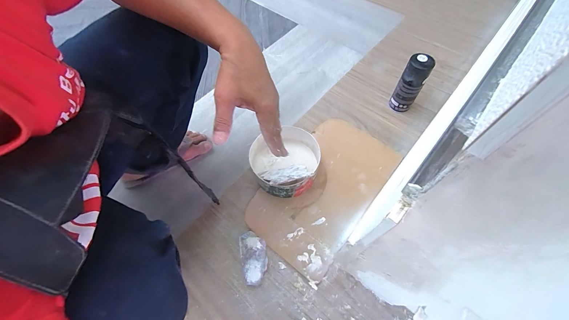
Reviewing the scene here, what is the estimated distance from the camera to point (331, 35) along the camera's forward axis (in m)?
0.954

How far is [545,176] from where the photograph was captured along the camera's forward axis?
0.126 metres

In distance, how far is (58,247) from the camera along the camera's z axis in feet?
0.628

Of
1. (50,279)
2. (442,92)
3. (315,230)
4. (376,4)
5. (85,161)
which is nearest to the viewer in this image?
(50,279)

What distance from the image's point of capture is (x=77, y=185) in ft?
0.690

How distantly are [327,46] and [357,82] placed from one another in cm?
19.8

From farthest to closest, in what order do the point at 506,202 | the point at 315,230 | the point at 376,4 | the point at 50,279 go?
the point at 376,4, the point at 315,230, the point at 50,279, the point at 506,202

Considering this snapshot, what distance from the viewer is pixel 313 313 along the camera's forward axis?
52.0cm

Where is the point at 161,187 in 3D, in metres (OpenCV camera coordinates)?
(-0.327, 0.074, 0.669)

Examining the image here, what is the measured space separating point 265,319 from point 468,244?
450mm

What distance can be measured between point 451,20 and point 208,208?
1.113m

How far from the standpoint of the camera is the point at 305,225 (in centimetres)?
60.8

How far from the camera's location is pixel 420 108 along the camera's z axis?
0.767 m

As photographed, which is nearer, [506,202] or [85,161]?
[506,202]

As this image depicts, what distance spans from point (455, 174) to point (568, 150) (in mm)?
57

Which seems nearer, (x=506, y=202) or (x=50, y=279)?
(x=506, y=202)

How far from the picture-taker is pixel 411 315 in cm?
50.9

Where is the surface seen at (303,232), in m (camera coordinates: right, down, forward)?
(0.045, 0.174, 0.599)

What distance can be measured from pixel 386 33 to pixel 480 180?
94.4cm

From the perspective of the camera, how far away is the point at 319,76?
0.854 metres

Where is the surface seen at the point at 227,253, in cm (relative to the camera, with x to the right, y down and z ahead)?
(-13.2, 21.7, 58.5)

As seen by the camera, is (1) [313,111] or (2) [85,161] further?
(1) [313,111]

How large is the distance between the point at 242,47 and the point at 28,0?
0.195m
